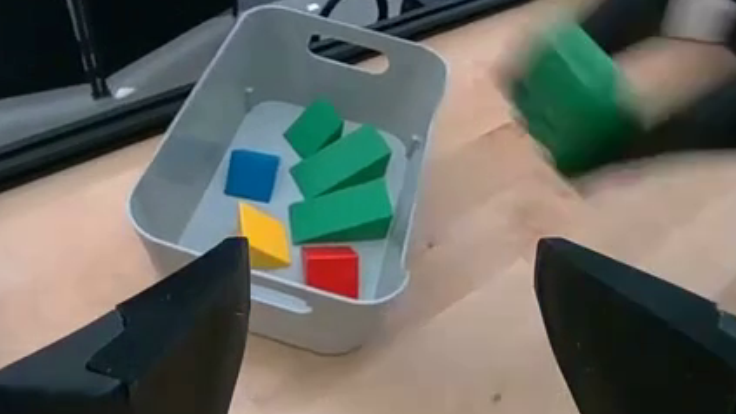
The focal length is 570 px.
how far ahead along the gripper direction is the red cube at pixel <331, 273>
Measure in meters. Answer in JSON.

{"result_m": 0.197}

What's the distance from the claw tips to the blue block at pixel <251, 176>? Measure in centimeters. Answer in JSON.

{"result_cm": 27.3}

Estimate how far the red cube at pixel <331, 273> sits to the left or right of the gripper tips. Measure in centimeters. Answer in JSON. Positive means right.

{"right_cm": -1.5}

